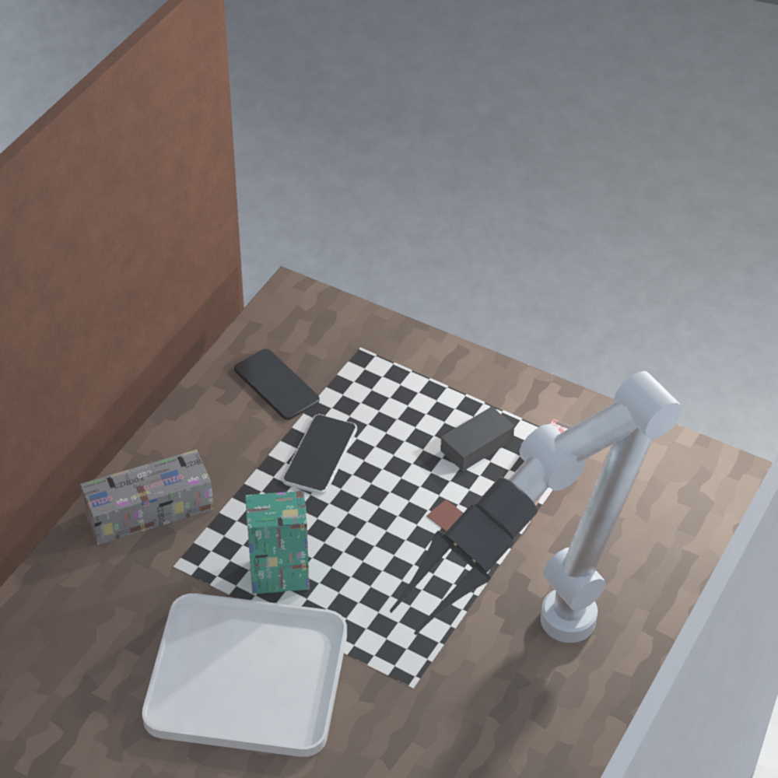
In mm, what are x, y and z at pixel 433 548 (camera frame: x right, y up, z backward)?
(61, -217, -2500)

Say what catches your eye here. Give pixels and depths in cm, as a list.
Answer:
- tray (246,675): 268.8 cm
- box (278,541): 270.6 cm

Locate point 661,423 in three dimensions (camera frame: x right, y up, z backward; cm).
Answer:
(36.6, -4.7, -246.8)

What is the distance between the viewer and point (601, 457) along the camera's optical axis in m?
2.990

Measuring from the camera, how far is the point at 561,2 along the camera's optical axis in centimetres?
528.6

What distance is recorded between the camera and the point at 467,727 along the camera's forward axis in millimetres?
2638

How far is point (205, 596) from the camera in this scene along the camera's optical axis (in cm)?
276.4

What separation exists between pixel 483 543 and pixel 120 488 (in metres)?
0.650

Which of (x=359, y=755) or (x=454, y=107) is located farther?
(x=454, y=107)

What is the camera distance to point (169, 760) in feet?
8.512

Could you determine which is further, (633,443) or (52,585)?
(52,585)

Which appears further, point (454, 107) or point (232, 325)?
point (454, 107)

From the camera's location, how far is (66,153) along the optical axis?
2.688 metres

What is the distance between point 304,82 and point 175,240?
6.614 feet

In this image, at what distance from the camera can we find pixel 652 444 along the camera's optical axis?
3010mm

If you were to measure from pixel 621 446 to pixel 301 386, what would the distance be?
2.417ft

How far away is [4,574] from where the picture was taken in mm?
2995

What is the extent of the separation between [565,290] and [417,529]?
1702mm
